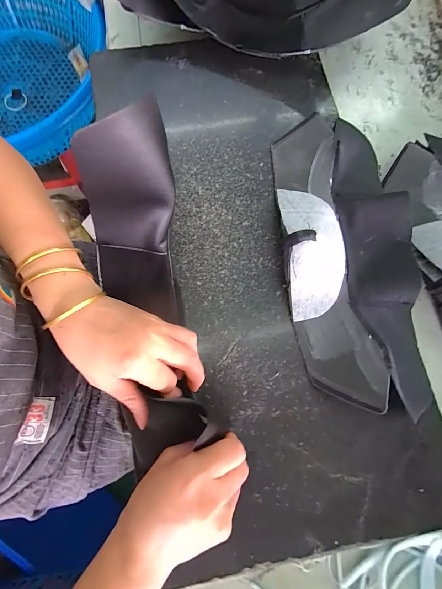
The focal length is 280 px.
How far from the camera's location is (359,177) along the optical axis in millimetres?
347

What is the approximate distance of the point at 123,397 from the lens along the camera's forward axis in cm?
22.6

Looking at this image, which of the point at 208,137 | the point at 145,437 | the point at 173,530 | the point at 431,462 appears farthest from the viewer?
the point at 208,137

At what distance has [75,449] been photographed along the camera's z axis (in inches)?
12.58

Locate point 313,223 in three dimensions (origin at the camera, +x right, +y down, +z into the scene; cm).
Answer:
(9.1, -7.0, 29.0)

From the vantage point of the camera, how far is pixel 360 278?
0.996 ft

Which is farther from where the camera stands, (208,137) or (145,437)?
(208,137)

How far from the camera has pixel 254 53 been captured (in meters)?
0.358

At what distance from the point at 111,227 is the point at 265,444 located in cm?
24.0

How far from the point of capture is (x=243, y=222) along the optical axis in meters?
0.319

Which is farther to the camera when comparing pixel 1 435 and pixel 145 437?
pixel 145 437

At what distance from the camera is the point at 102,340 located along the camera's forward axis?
199mm

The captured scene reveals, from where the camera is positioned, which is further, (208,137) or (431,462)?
(208,137)

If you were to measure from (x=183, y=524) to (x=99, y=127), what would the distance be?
25.7cm

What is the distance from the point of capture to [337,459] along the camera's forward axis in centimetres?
26.4

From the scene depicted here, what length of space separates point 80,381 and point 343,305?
1.027ft

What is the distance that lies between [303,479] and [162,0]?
555 millimetres

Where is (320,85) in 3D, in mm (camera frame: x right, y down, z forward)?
(125, -268, 378)

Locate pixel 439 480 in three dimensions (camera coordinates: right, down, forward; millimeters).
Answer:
(200, 172, 266)

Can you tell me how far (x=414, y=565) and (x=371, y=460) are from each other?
4.33 inches

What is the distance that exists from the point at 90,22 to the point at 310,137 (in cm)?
68.2

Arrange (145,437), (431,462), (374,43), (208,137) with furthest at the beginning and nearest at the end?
(374,43), (208,137), (431,462), (145,437)

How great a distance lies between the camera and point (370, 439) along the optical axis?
0.270 metres
